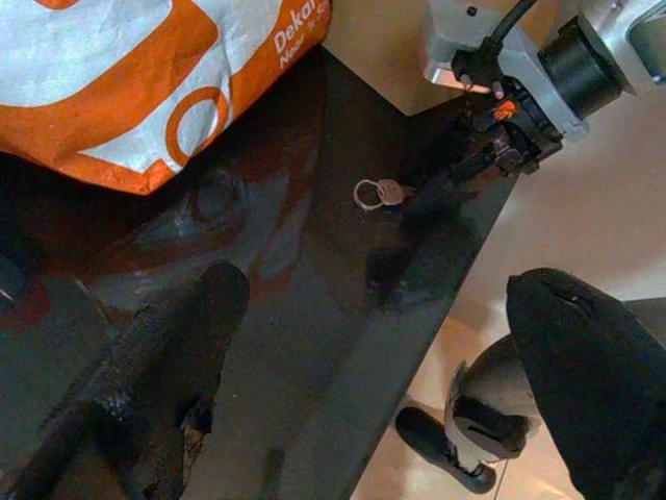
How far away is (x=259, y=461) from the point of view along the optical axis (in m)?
0.219

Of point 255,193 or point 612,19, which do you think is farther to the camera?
point 255,193

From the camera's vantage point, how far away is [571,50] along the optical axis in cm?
21.4

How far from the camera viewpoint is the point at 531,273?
3.74 inches

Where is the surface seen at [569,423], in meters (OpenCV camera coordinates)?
(0.041, 0.030, 0.074)

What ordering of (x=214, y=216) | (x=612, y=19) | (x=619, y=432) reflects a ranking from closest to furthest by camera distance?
(x=619, y=432) < (x=612, y=19) < (x=214, y=216)

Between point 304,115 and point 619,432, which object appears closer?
point 619,432

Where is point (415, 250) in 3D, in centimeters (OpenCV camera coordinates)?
(5.6, 0.0, 29.5)

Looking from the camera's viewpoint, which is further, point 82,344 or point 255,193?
point 255,193

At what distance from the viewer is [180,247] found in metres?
0.285

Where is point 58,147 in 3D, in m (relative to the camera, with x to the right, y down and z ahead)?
(-0.162, -0.061, 0.249)

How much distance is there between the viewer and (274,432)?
0.227 meters

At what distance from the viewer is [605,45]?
0.667ft

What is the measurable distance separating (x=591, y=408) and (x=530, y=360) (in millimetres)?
18

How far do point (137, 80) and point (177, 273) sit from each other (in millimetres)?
118

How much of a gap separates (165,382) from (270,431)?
0.591 feet

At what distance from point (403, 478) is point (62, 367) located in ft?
2.501

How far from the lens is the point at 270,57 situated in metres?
0.335

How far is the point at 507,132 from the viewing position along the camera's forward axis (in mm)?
234

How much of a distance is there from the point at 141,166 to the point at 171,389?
25.4cm

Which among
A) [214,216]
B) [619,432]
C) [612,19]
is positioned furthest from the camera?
[214,216]

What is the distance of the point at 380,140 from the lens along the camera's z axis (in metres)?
0.355

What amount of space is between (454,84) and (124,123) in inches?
7.61
